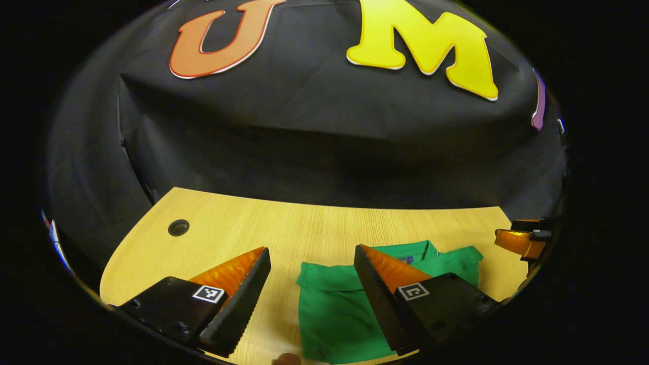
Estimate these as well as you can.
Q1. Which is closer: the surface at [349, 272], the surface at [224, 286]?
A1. The surface at [224, 286]

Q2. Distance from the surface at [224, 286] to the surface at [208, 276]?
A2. 1.6 cm

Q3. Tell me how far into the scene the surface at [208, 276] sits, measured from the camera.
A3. 6.4 cm

